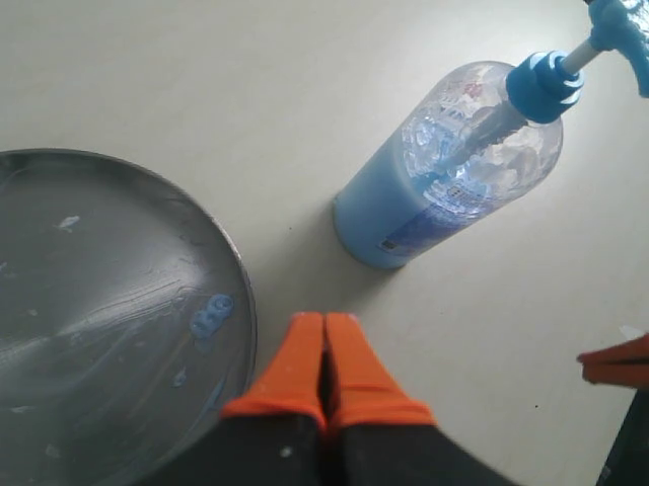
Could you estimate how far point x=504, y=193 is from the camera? 29.8cm
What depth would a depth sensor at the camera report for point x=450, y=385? 40.7cm
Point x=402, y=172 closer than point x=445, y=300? Yes
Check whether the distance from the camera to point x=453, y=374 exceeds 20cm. Yes
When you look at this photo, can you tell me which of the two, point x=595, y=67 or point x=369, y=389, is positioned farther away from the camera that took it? Point x=595, y=67
